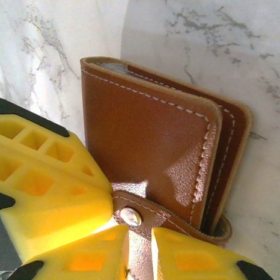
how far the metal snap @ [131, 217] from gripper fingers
9 millimetres.
